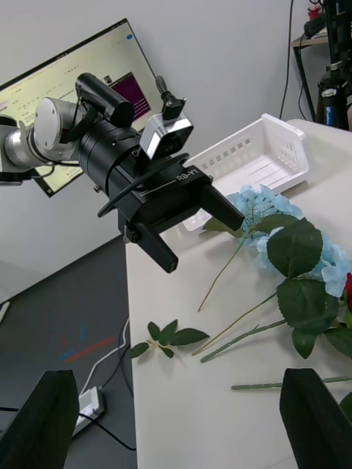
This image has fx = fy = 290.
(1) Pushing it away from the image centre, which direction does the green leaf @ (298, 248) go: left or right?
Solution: right
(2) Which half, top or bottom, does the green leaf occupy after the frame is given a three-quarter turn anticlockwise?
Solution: bottom
